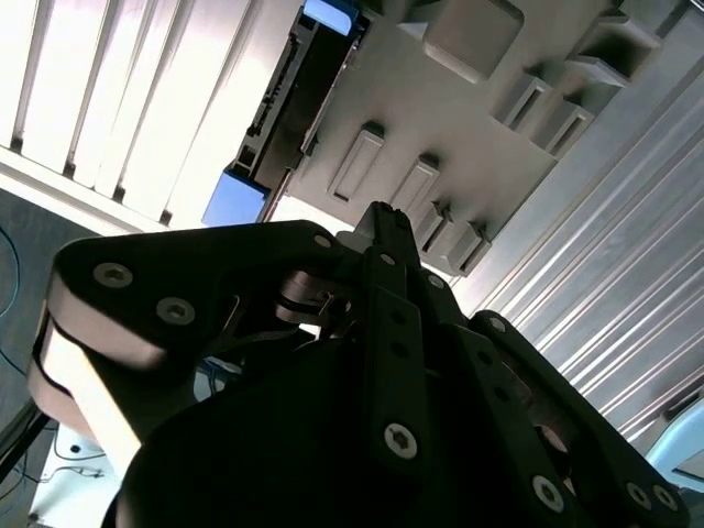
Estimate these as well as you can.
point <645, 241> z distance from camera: 36.2 cm.
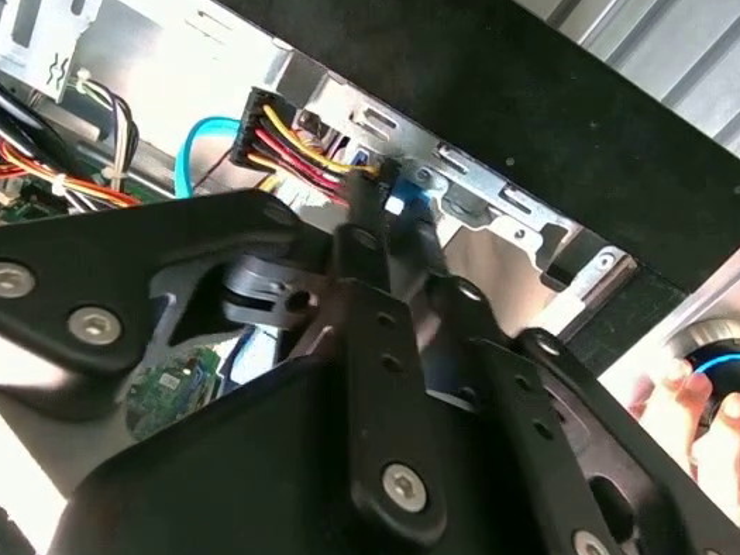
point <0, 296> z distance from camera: 6.6 cm.
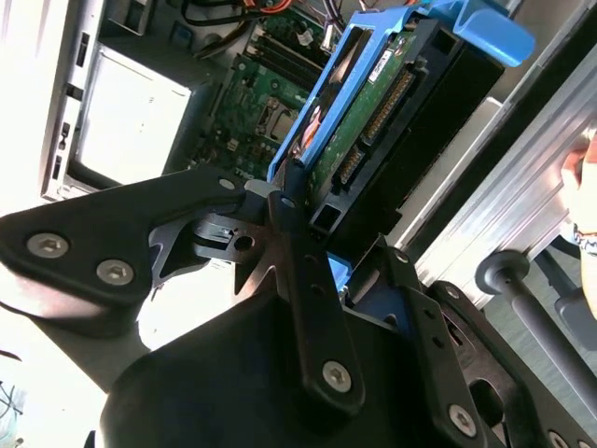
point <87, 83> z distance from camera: 30.2 cm.
